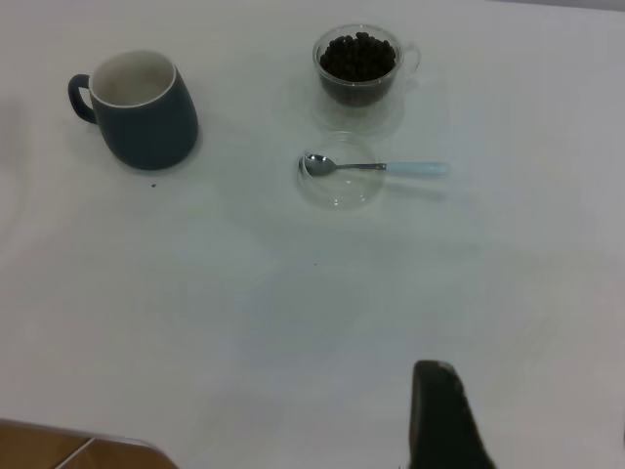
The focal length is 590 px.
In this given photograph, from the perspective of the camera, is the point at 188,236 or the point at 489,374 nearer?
the point at 489,374

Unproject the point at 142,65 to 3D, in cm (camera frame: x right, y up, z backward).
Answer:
(-15.7, 16.6, -57.0)

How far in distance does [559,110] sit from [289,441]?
1.420ft

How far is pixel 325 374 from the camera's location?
0.487 meters

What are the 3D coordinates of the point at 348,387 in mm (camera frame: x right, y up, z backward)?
(33, -119, -481)

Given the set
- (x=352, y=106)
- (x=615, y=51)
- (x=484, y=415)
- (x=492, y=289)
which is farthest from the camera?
(x=615, y=51)

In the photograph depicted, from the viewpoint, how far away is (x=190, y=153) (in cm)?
61.4

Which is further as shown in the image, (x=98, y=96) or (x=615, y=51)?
(x=615, y=51)

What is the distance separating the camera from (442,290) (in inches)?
20.55

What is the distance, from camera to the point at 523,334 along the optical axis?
498 mm

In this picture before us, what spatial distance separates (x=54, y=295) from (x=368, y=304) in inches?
11.02

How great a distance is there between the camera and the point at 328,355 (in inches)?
19.51

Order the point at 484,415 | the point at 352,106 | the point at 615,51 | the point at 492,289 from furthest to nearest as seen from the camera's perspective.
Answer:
the point at 615,51
the point at 352,106
the point at 492,289
the point at 484,415

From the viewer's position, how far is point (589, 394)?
0.470 metres

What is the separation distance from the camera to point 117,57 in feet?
1.852

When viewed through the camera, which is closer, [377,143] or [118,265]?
[118,265]

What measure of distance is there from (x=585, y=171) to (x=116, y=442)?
48.9cm

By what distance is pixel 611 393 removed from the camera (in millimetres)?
470

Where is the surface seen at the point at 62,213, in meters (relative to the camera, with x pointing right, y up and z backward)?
(-0.238, 0.026, -0.581)

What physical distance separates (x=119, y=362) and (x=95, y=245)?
0.122 metres

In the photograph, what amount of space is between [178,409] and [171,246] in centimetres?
15.4

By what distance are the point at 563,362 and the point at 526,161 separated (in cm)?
20.7

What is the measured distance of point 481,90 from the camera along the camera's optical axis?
644mm
